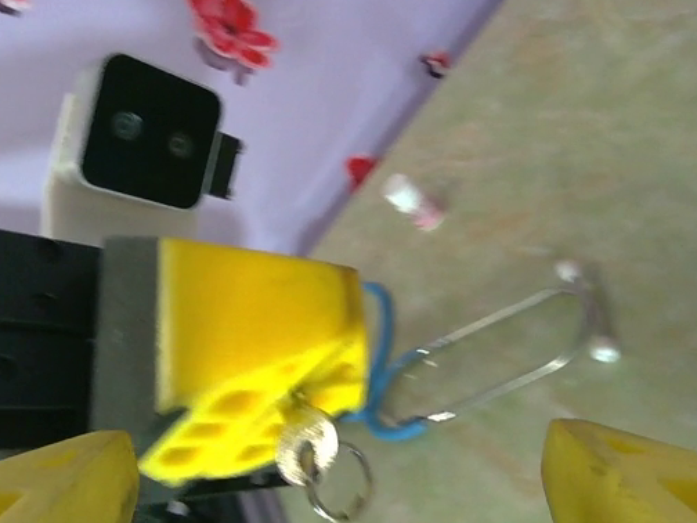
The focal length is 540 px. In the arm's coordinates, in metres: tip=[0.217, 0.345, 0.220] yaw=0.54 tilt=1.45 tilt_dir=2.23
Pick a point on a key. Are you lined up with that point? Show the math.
Key: at (307, 439)
Where the gripper would land if lowered straight down: below the image
Error right in the image ~ -0.011 m
Error up in the image ~ 0.009 m
Image right, in the arm's axes = (cos(yaw), sin(yaw)) = (cos(0.54), sin(0.54)) = (0.858, 0.514)
Image up, in the arm's axes = (-sin(yaw), cos(yaw)) = (-0.514, 0.858)
Move = error right * image right + error up * image up = -0.011 * (0.858, 0.514) + 0.009 * (-0.514, 0.858) = (-0.014, 0.002) m
Goal = tip + move = (0.217, 0.345) + (-0.014, 0.002) = (0.203, 0.347) m
Length of the move = sqrt((-0.014)**2 + 0.002**2) = 0.014 m
Lined up (within 0.02 m)? 0.014 < 0.02, so yes
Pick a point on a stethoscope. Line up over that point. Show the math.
Stethoscope: at (505, 350)
Where the gripper would land if lowered straight down: below the image
Error right in the image ~ -0.044 m
Error up in the image ~ 0.189 m
Image right, in the arm's axes = (cos(yaw), sin(yaw)) = (cos(0.54), sin(0.54)) = (0.858, 0.514)
Image up, in the arm's axes = (-sin(yaw), cos(yaw)) = (-0.514, 0.858)
Move = error right * image right + error up * image up = -0.044 * (0.858, 0.514) + 0.189 * (-0.514, 0.858) = (-0.135, 0.140) m
Goal = tip + move = (0.217, 0.345) + (-0.135, 0.140) = (0.082, 0.485) m
Length of the move = sqrt((-0.135)**2 + 0.140**2) = 0.194 m
Lined up before moving (within 0.02 m)? 0.194 >= 0.02, so no
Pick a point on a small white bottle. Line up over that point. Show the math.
Small white bottle: at (415, 201)
Where the gripper would land if lowered straight down: below the image
Error right in the image ~ -0.058 m
Error up in the image ~ 0.351 m
Image right, in the arm's axes = (cos(yaw), sin(yaw)) = (cos(0.54), sin(0.54)) = (0.858, 0.514)
Image up, in the arm's axes = (-sin(yaw), cos(yaw)) = (-0.514, 0.858)
Move = error right * image right + error up * image up = -0.058 * (0.858, 0.514) + 0.351 * (-0.514, 0.858) = (-0.230, 0.271) m
Goal = tip + move = (0.217, 0.345) + (-0.230, 0.271) = (-0.013, 0.616) m
Length of the move = sqrt((-0.230)**2 + 0.271**2) = 0.355 m
Lined up before moving (within 0.02 m)? 0.355 >= 0.02, so no
